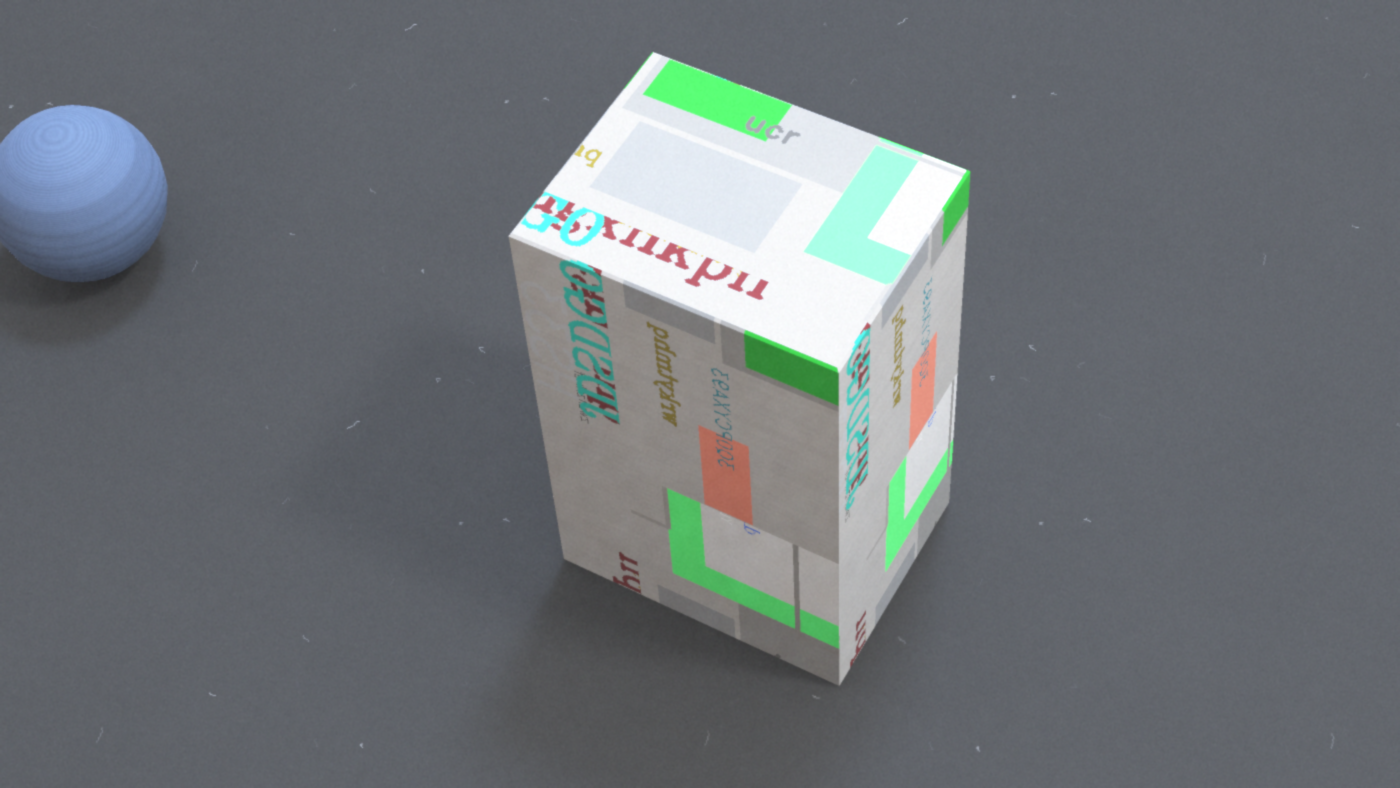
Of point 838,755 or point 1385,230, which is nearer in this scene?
point 838,755

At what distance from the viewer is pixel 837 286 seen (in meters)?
0.58

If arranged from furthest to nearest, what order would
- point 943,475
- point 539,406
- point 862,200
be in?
1. point 943,475
2. point 539,406
3. point 862,200

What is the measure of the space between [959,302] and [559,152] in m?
0.22

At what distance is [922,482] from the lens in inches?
26.79

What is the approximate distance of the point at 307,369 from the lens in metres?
0.76

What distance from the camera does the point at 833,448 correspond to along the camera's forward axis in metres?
0.59

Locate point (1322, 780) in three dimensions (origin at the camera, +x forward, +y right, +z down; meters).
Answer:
(0.660, 0.171, 0.106)

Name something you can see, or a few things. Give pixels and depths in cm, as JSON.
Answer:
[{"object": "ball", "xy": [79, 193], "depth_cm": 74.6}]

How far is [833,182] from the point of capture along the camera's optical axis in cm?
60.0

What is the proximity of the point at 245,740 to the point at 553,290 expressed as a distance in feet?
0.57

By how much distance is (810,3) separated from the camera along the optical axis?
0.85 metres

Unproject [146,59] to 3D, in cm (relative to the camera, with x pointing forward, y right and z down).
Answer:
(84.9, -19.6, -11.8)

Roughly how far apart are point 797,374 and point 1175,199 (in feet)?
0.84

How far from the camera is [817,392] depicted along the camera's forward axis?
0.58m

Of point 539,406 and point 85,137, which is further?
point 85,137

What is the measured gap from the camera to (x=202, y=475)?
2.427ft

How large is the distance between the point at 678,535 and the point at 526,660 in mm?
65
